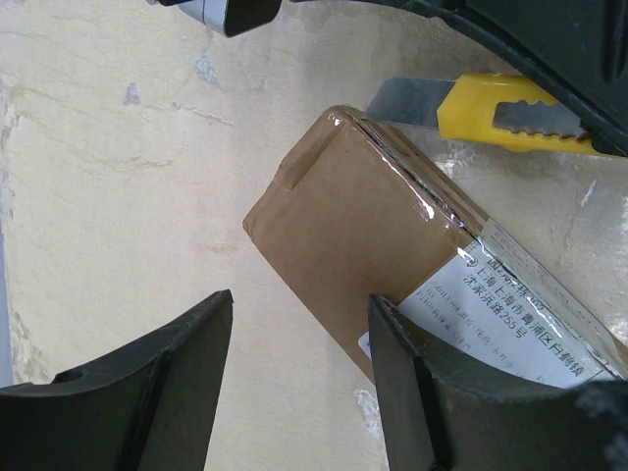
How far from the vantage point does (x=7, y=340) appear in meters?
0.380

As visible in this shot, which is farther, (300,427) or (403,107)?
(300,427)

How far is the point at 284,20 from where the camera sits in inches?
9.10

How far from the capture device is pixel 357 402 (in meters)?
0.240

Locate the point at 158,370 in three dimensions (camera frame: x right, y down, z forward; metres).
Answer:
(-0.034, 0.028, 0.080)

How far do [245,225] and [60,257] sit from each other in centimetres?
26.0

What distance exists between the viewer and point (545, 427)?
0.042m

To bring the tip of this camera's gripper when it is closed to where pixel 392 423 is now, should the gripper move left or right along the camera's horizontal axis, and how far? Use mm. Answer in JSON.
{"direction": "right", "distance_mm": 28}

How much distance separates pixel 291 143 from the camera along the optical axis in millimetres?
238

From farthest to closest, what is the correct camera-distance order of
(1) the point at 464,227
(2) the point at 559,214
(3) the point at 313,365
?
(3) the point at 313,365 > (2) the point at 559,214 > (1) the point at 464,227

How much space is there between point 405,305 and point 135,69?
0.264m

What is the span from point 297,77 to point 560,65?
0.164 metres

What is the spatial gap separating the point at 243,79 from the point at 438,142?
0.131 meters

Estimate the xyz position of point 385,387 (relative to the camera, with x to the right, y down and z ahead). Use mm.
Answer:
(19, 44, 113)

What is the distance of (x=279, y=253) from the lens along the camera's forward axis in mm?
164

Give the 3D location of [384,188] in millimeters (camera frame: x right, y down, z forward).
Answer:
(24, -19, 143)

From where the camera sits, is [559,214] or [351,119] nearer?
[351,119]

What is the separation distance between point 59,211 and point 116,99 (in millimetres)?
117

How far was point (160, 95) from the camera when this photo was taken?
0.274 metres

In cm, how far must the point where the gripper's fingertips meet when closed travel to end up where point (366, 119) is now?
7.8

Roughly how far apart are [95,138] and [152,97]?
0.223ft

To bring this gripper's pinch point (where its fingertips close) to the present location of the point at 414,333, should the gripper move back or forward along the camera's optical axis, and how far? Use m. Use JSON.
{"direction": "back", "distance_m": 0.046}

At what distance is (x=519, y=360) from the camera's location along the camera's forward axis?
0.128 m

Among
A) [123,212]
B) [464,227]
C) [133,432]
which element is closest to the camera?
[133,432]

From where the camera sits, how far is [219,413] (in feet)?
0.937

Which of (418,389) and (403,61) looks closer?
(418,389)

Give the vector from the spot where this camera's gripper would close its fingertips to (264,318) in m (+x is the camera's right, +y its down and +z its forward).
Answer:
(-0.030, 0.030, 0.112)
